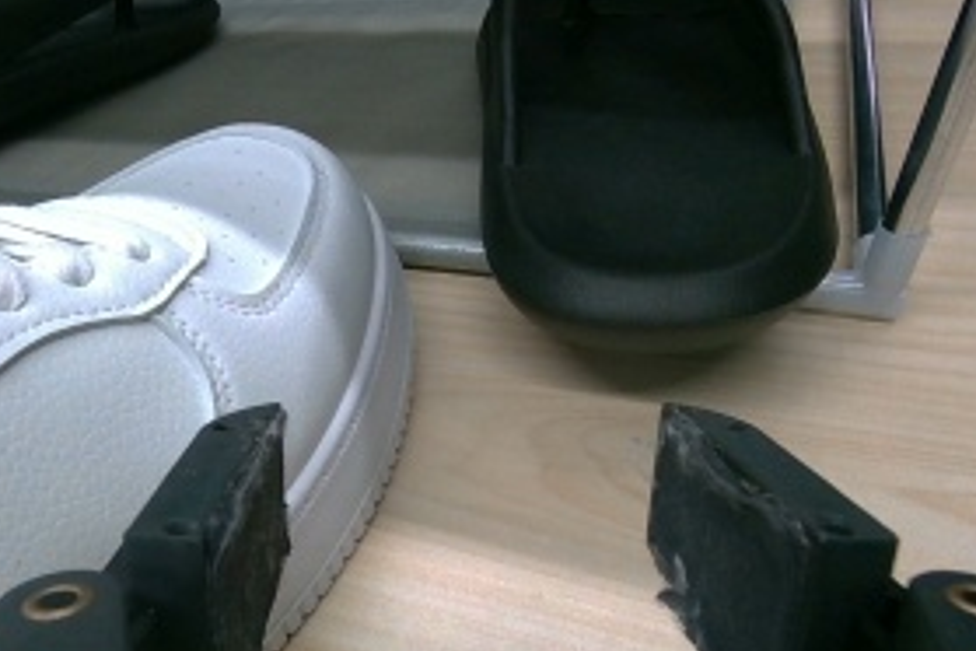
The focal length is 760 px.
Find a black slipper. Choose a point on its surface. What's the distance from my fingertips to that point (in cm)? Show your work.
Where the fingertips would meet: at (464, 453), depth ≈ 11.2 cm
Black slipper: at (659, 225), depth ≈ 18.9 cm
Ahead = object depth − fingertip depth = 18.9 − 11.2 = 7.7 cm
Right of the fingertips ≈ 5.5 cm
Down from the fingertips ≈ -5.2 cm
Distance = √(ahead² + right² + down²) = √(7.7² + 5.5² + (-5.2)²) = 10.8 cm
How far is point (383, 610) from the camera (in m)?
0.164
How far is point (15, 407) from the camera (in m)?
0.110
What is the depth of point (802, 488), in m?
0.077
